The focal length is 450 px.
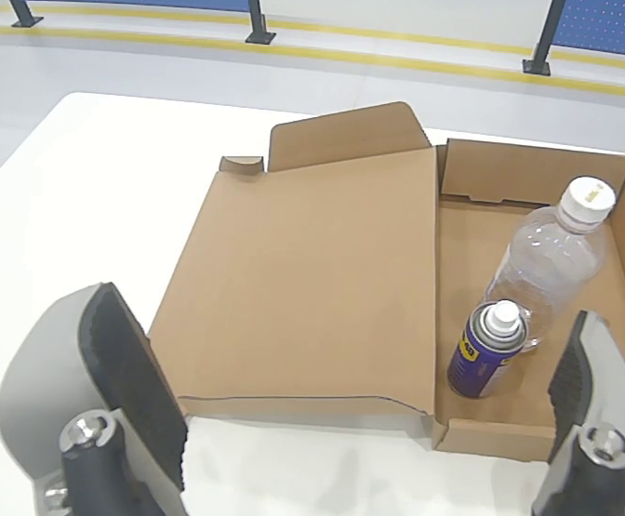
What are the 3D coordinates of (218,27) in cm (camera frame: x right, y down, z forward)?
(-52.8, -129.4, 261.0)

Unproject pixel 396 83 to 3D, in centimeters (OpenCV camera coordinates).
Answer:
(41.3, -85.6, 220.5)

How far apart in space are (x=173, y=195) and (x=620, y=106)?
89.89 inches

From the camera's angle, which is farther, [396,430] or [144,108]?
[144,108]

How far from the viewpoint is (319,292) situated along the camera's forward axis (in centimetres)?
41.5

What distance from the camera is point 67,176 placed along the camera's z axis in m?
0.599

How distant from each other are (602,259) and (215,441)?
339 millimetres

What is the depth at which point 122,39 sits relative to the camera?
2633mm

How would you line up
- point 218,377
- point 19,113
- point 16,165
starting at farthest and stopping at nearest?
point 19,113
point 16,165
point 218,377

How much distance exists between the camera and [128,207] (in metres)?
0.556

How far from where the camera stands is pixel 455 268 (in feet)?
1.528

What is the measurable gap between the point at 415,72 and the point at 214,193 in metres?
2.011

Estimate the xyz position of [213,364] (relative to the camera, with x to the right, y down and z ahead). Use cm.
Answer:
(-8.8, 9.5, 39.8)

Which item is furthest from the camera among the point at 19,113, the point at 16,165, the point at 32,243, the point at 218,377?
the point at 19,113

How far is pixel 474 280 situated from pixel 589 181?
7.57 inches

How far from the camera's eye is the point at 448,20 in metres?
2.248

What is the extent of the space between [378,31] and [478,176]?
2.196 m

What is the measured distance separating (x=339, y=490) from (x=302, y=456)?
41mm

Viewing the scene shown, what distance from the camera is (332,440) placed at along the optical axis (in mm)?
366

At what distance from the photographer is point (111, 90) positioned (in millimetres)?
2299

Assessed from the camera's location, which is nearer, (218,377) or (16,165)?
(218,377)

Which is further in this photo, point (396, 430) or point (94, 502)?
point (396, 430)

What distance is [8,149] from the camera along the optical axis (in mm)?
2038
